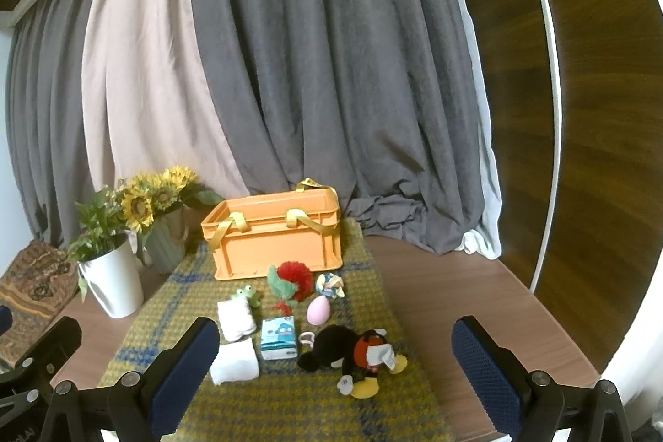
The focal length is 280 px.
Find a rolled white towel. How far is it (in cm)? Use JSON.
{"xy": [237, 319], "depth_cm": 41.9}
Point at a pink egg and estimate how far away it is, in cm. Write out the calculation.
Position in the image: (318, 312)
Edges: (318, 296), (318, 326)
Span in the image = 326 - 296 = 30 px
Actual span ≈ 5.0 cm
Distance from the camera = focal length · actual span / span in the image = 280 · 5.0 / 30 = 46.7 cm
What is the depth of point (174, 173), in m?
0.63
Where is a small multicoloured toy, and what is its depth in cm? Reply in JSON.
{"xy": [330, 285], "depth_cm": 52.3}
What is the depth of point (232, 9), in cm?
51.7
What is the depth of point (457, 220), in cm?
60.5
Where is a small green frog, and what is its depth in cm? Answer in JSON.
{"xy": [249, 296], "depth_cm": 48.9}
